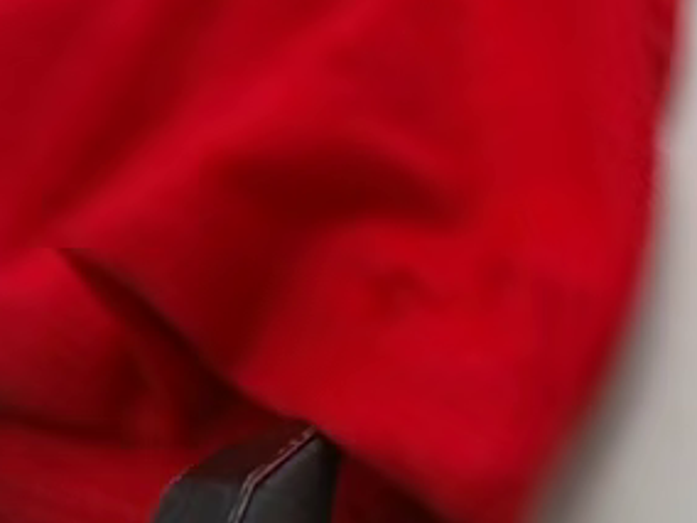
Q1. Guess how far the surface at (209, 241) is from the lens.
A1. 4.0 inches.

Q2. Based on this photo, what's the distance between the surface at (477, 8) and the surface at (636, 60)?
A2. 0.8 inches.

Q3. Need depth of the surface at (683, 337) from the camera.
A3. 4.2 inches.

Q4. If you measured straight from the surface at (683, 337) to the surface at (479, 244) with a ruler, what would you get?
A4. 1.0 inches.

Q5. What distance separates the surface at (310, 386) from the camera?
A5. 3.9 inches.

